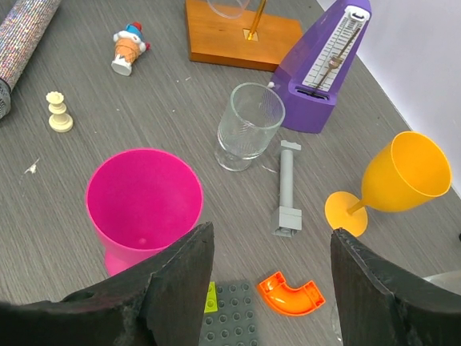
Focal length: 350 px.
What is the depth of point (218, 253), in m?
0.43
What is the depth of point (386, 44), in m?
0.68
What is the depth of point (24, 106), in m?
0.42
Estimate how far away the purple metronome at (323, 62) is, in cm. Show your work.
Physical size ≈ 9.2 cm
Endpoints: (291, 49), (347, 72)
Apparent size = sqrt((347 - 291)^2 + (72 - 49)^2) = 61 px
Distance = focal length * physical size / apparent size = 350 * 9.2 / 61 = 52.8 cm
